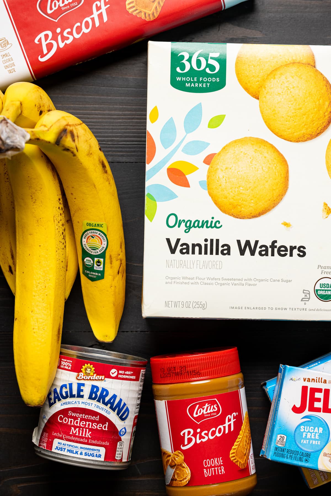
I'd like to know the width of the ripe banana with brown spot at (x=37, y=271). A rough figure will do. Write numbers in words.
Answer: Three centimetres
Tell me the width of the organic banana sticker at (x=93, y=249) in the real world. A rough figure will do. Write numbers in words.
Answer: Two centimetres
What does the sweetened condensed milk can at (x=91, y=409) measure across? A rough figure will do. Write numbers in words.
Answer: Seven centimetres
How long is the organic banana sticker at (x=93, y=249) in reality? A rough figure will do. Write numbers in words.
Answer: Four centimetres
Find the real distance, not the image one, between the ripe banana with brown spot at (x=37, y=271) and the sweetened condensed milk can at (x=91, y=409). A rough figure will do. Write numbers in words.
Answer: Ten centimetres
